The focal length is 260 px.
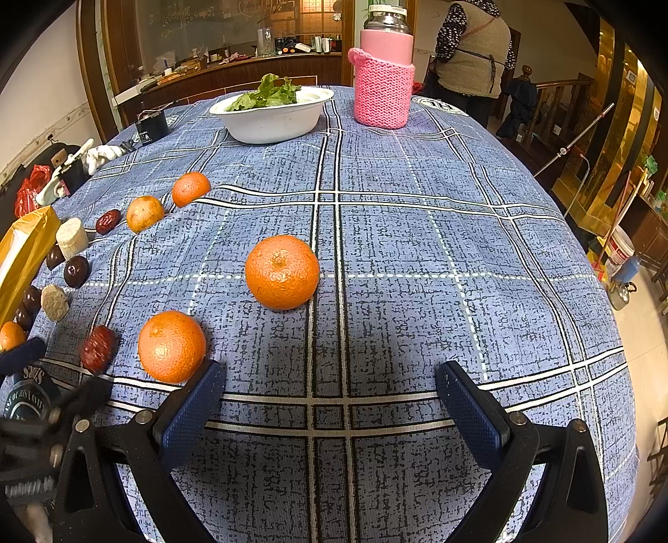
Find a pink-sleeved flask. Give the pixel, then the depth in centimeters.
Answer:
[384,79], 23.1 centimeters

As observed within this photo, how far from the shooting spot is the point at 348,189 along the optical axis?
198 mm

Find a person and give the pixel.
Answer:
(472, 54)

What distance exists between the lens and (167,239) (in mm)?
163

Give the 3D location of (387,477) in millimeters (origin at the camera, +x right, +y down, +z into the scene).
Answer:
(24, 79, 83)

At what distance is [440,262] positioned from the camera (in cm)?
15.1

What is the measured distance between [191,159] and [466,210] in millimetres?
301

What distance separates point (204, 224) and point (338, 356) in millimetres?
141

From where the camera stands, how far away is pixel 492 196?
196mm

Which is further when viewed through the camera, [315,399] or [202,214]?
[202,214]

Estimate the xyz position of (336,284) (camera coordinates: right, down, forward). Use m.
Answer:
(0.004, -0.002, 0.142)

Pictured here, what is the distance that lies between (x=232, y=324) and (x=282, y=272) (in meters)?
0.04

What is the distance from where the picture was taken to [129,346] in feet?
0.38

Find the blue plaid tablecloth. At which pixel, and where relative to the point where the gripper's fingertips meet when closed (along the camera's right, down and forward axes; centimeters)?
[418,259], offset (5.4, -5.4, 2.3)

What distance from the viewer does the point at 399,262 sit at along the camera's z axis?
0.15 meters

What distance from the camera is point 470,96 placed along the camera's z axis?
98.4cm

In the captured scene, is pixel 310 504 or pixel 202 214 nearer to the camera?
pixel 310 504

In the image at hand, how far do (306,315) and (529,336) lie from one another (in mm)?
132

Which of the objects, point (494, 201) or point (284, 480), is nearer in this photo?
point (284, 480)

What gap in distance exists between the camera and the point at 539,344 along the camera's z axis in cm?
11.2
